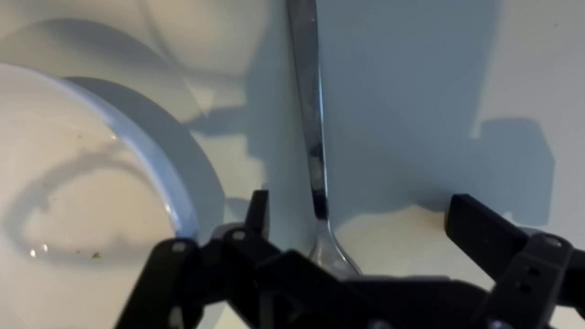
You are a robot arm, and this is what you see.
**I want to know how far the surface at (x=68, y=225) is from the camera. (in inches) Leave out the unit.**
7.4

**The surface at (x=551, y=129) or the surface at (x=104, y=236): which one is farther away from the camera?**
surface at (x=104, y=236)

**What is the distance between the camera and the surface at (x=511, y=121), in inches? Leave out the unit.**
6.0

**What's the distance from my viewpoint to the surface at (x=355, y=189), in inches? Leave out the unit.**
6.6

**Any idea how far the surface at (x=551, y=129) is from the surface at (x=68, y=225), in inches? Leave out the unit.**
9.8

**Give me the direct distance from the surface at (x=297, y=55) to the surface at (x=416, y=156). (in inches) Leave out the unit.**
3.0

